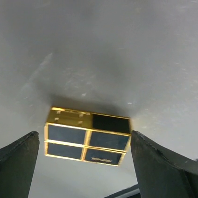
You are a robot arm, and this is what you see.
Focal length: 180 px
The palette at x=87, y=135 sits 0.7 cm from the gripper's fingertips.
